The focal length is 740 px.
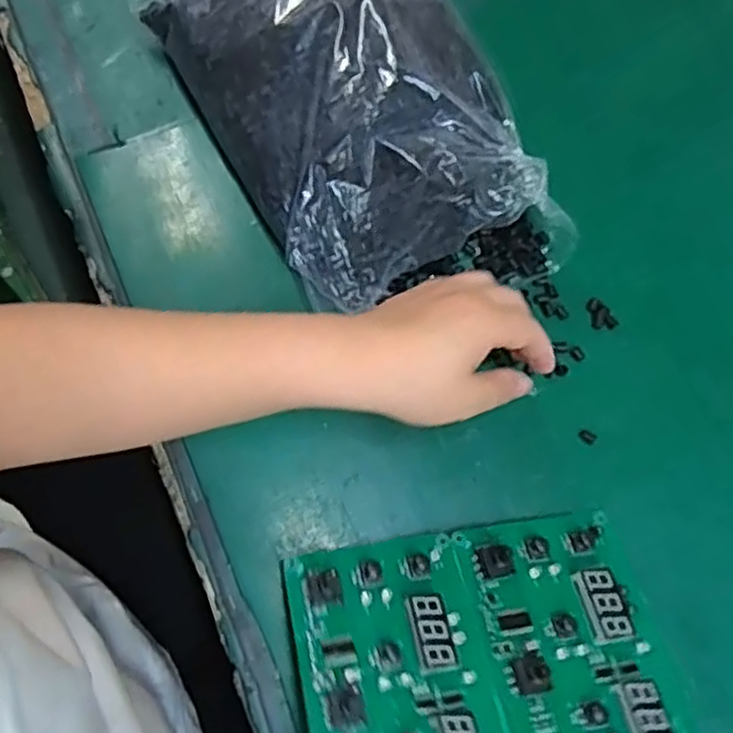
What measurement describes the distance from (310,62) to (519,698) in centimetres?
39.6

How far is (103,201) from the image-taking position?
1.625 ft

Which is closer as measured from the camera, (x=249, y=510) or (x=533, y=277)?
(x=249, y=510)

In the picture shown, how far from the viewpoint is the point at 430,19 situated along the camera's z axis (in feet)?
1.583

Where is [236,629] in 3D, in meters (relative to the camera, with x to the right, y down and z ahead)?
(-0.079, 0.156, 0.441)

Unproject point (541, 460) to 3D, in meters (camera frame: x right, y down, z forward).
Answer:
(0.108, 0.058, 0.488)

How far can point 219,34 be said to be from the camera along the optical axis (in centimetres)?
48.4

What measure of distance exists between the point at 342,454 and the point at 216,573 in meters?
0.106

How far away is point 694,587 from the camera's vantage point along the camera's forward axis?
0.477 m

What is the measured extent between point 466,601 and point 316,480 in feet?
0.364

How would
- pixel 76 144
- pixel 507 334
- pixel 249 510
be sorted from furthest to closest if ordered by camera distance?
pixel 76 144
pixel 249 510
pixel 507 334

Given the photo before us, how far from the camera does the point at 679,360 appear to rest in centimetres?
52.0

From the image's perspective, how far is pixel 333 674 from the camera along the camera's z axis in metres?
0.405

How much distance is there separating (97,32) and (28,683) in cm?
46.5

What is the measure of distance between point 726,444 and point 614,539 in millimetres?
101

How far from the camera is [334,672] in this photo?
405mm

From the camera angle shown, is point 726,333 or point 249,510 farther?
point 726,333

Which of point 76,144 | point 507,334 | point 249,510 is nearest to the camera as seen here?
point 507,334

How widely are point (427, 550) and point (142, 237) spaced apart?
0.276m

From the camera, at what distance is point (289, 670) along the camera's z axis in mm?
441

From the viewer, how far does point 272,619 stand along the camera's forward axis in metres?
0.445

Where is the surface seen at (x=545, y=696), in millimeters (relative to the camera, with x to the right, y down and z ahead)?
(93, 176, 422)

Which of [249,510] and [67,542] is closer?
[249,510]
